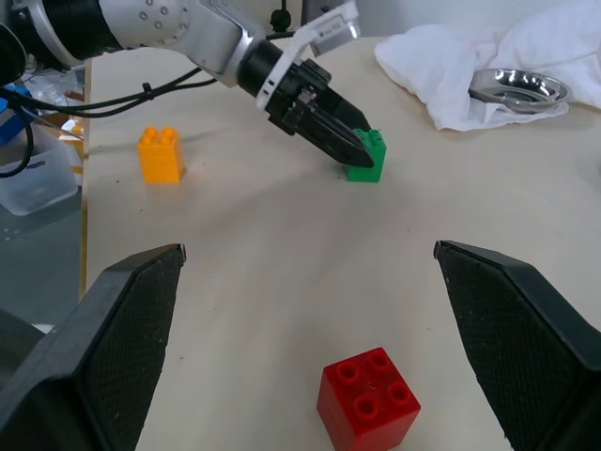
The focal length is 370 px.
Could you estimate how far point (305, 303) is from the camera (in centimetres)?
23.8

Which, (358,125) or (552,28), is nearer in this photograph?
(358,125)

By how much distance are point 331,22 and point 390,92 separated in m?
0.279

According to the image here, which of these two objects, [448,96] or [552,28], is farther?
[552,28]

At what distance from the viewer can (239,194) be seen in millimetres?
330

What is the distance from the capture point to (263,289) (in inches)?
9.67

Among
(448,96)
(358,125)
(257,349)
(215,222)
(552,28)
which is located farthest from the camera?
(552,28)

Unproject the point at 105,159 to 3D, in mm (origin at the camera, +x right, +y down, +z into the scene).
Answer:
(-186, -64, 363)

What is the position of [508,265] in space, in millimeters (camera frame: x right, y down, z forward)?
(44, 9, 76)

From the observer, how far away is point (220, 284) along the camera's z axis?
0.813 feet

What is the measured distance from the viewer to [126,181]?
1.101 ft

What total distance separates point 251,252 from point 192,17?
199 millimetres

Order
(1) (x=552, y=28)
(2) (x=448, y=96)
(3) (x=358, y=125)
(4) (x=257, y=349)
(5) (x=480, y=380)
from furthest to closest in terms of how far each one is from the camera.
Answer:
(1) (x=552, y=28) → (2) (x=448, y=96) → (3) (x=358, y=125) → (4) (x=257, y=349) → (5) (x=480, y=380)

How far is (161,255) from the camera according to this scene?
8.6 centimetres

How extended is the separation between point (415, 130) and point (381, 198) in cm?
16.9

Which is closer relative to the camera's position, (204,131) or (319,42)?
(319,42)

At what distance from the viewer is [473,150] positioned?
1.369 feet

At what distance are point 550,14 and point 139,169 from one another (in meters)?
0.649

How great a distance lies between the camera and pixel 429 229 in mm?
301

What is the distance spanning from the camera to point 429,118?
483 mm

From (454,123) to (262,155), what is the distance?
245mm

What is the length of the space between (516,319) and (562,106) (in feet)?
1.949

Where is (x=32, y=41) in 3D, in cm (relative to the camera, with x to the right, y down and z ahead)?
(-20.5, -14.2, 28.6)
